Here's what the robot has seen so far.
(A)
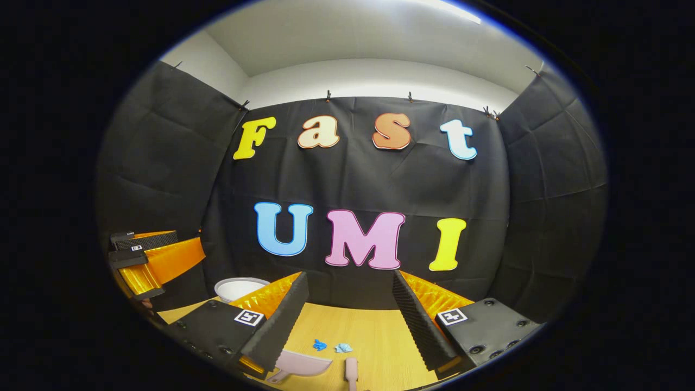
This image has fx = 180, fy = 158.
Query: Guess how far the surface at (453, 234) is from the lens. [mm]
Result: 699 millimetres
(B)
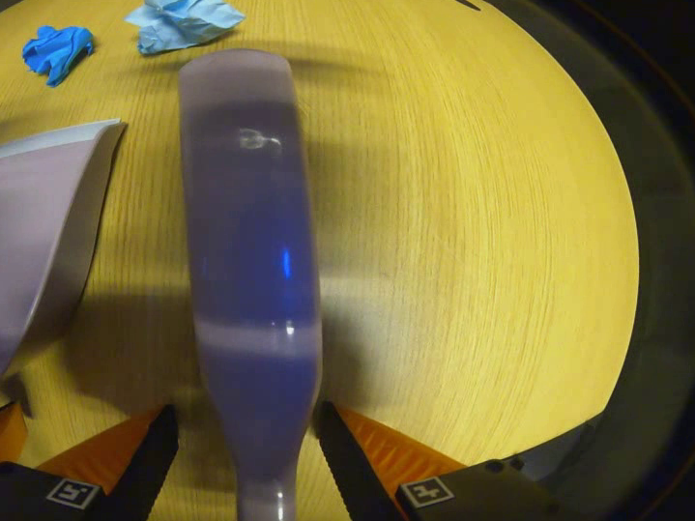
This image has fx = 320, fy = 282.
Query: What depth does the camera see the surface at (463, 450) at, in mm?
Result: 152 millimetres
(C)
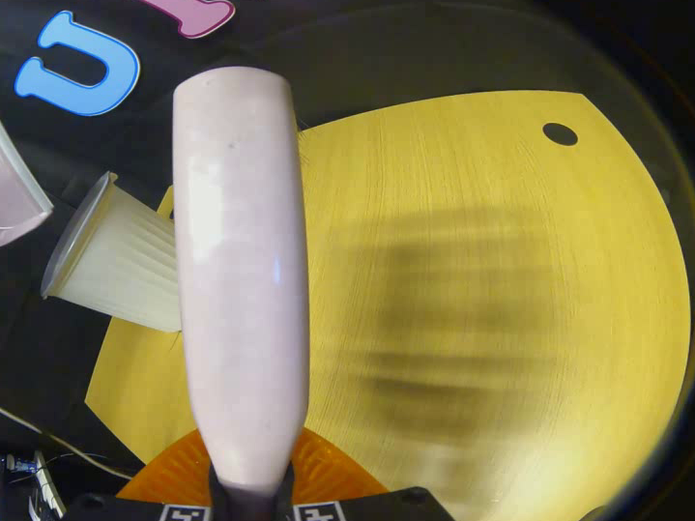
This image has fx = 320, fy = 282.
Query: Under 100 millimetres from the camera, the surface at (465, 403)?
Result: nope
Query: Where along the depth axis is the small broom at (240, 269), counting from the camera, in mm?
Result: 77 millimetres
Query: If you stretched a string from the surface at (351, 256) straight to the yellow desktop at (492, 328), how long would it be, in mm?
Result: 189 millimetres
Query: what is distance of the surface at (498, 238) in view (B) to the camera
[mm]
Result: 156 millimetres
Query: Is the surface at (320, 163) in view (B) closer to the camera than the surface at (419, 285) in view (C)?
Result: yep
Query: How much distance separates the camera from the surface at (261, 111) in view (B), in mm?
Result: 88 millimetres
